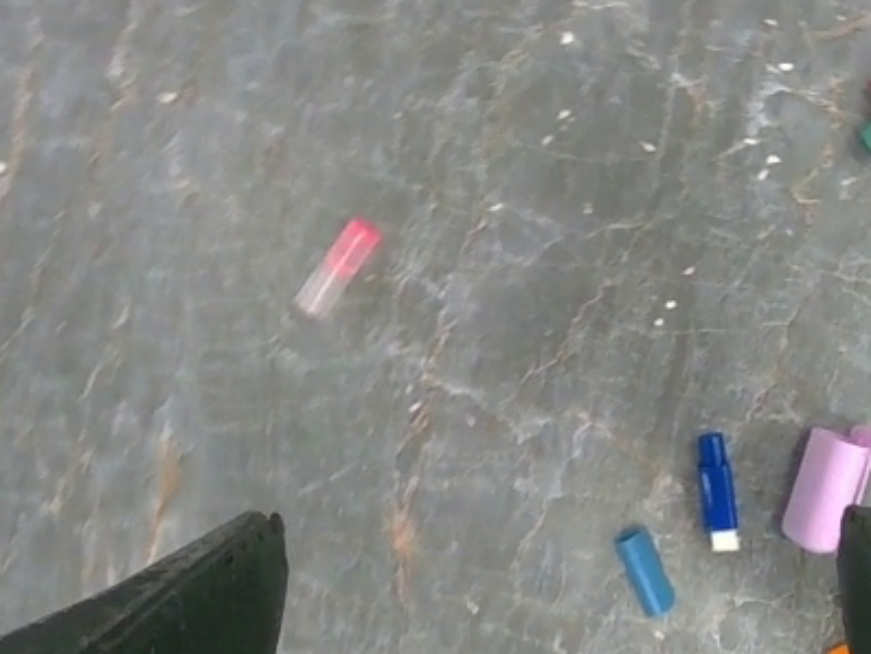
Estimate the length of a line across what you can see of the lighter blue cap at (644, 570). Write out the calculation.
Real span ≈ 3.4 cm
Endpoints: (627, 528), (663, 615)
Apparent span = sqrt((663 - 627)^2 + (615 - 528)^2) = 94 px
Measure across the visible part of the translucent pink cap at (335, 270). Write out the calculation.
Real span ≈ 4.1 cm
Endpoints: (307, 312), (370, 222)
Apparent span = sqrt((370 - 307)^2 + (312 - 222)^2) = 110 px
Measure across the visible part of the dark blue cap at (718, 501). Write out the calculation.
Real span ≈ 4.2 cm
Endpoints: (712, 432), (723, 550)
Apparent span = sqrt((723 - 712)^2 + (550 - 432)^2) = 119 px
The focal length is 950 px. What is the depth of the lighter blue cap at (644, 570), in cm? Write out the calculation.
Depth = focal length * real span / apparent span = 950 * 3.4 / 94 = 34.4 cm
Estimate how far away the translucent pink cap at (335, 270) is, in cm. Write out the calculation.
Depth = focal length * real span / apparent span = 950 * 4.1 / 110 = 35.4 cm
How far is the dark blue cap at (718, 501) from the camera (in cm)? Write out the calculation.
Depth = focal length * real span / apparent span = 950 * 4.2 / 119 = 33.5 cm
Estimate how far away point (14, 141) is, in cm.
37.2
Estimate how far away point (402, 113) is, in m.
0.35
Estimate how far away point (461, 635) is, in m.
0.36
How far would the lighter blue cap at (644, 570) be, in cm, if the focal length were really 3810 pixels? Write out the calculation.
Depth = focal length * real span / apparent span = 3810 * 3.4 / 94 = 137.8 cm
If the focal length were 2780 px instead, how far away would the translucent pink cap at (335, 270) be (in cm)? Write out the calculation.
Depth = focal length * real span / apparent span = 2780 * 4.1 / 110 = 103.6 cm
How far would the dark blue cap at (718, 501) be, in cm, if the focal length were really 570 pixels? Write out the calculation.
Depth = focal length * real span / apparent span = 570 * 4.2 / 119 = 20.1 cm
